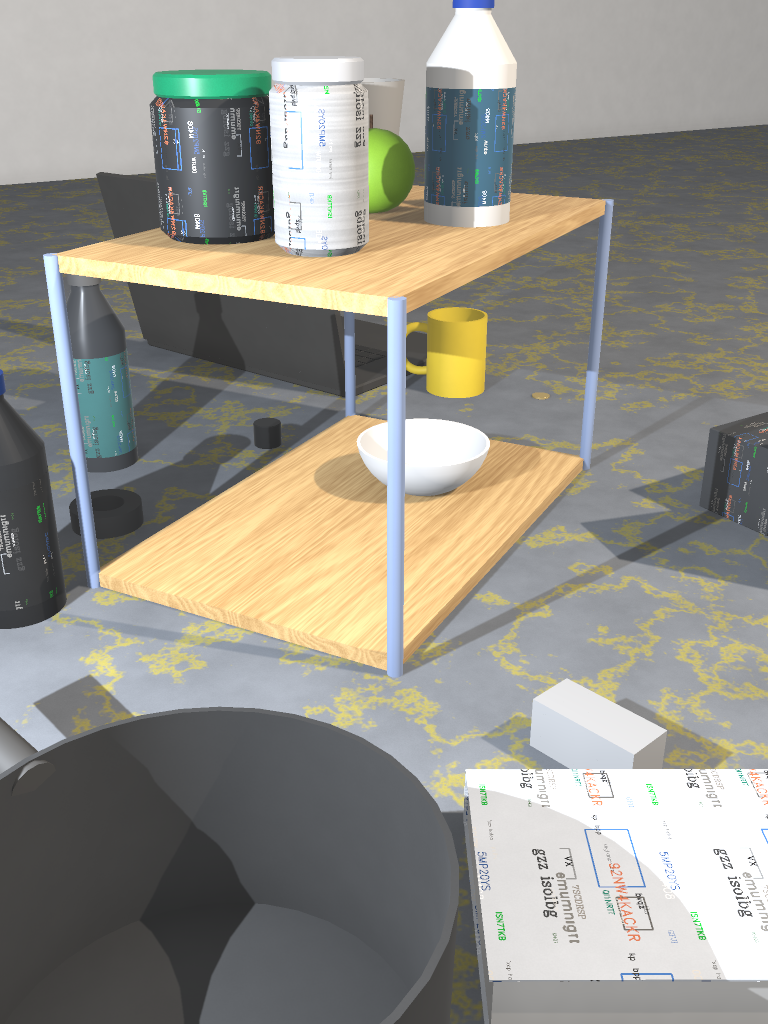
Estimate how far from the lens the bottle at (469,121) is. Use centimetres. 76.8
So how far away from us is the jar at (320,155) in this picture in centimetres? 66.8
Which of the block at (593,731) and point (420,134) is at the front, depth-wise? block at (593,731)
Could you tell me how far apart the bottle at (469,121) and the jar at (320,155) really are in centimetres? 15.4
Of point (374,368) and point (723,720), is the latter farther from the camera? no
Find the depth of point (517,188). Use centimetres. 269.1
I'd like the distance from the camera to point (477,333). Use centimetres. 118.8
Given point (9,926) and point (9,137), return the one farther from the camera. point (9,137)
